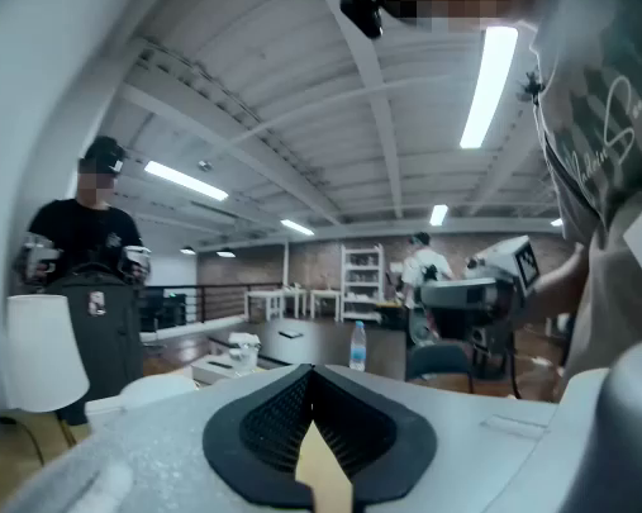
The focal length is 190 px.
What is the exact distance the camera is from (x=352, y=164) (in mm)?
2907

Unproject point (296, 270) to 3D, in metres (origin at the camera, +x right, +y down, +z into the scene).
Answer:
(-0.689, 0.396, 5.425)

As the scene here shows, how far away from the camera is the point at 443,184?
321.0 cm

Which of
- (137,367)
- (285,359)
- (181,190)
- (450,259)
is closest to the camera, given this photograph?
(137,367)

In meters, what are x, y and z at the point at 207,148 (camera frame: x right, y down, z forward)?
(-1.584, -1.575, 2.290)

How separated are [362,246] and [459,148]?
322.1 centimetres

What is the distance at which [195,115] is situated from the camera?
1.387 meters

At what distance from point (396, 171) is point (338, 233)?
2719mm

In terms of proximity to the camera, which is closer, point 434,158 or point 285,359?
point 285,359

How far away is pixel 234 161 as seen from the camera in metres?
2.686

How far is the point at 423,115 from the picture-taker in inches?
70.43

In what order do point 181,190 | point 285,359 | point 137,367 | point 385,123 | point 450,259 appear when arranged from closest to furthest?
point 137,367
point 285,359
point 385,123
point 181,190
point 450,259

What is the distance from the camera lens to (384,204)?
433.8cm

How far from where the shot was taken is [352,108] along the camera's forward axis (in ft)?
5.984

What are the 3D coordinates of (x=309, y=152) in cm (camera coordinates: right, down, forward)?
(-14.9, -152.4, 263.9)

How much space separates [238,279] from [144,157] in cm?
402.9

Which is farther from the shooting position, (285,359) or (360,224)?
(360,224)

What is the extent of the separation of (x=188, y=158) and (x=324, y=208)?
8.885 ft

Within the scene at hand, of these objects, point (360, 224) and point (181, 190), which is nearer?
point (181, 190)

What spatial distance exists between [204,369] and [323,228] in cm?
482.4

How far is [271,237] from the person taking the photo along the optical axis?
532.8 centimetres

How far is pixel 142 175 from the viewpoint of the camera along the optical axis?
249.1 cm

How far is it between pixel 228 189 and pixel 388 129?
3.141 meters
